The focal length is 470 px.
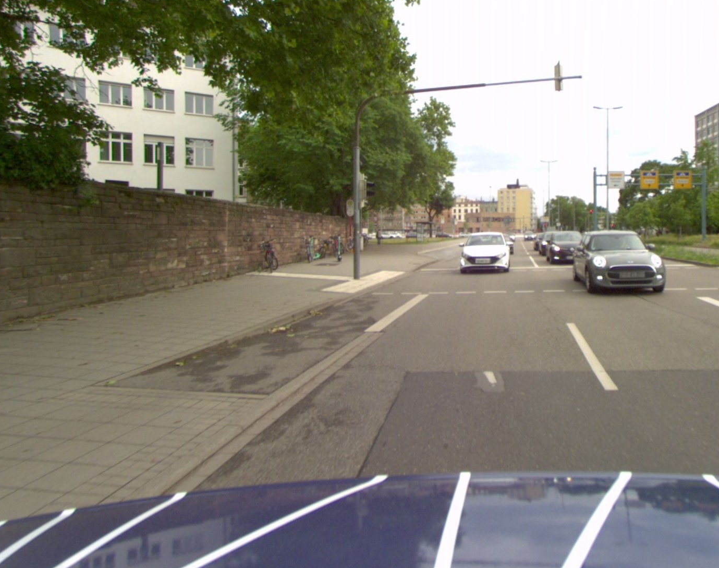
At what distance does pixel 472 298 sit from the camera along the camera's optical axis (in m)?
11.4

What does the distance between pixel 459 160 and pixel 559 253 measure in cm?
2654

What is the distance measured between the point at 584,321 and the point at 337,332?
4.26m

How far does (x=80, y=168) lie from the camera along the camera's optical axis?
9407 mm

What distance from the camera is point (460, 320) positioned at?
8643 millimetres

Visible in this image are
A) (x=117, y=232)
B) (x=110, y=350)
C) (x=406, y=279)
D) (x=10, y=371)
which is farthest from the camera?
(x=406, y=279)

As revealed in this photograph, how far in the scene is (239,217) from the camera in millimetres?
15943

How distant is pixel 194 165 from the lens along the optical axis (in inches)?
1504

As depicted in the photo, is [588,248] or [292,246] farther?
[292,246]

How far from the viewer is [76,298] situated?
9915mm

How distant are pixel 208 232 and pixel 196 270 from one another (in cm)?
125

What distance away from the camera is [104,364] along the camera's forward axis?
6.69 m

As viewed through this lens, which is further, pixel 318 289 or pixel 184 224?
pixel 318 289

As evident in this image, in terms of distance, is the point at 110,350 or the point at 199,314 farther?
the point at 199,314

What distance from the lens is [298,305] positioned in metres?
11.0

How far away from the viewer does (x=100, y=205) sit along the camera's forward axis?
1029 cm

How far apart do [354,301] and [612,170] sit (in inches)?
1576

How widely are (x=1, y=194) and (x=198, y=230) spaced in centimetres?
525

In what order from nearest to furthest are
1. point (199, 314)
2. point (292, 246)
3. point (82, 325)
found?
point (82, 325)
point (199, 314)
point (292, 246)

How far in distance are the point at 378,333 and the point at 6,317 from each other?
5.52 meters

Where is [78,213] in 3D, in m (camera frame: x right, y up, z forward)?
(-4.76, 1.32, 9.70)

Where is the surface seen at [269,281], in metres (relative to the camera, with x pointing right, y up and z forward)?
(-2.45, 0.13, 15.40)

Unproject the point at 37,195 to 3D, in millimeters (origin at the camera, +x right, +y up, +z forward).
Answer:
(-4909, 1481, 8848)
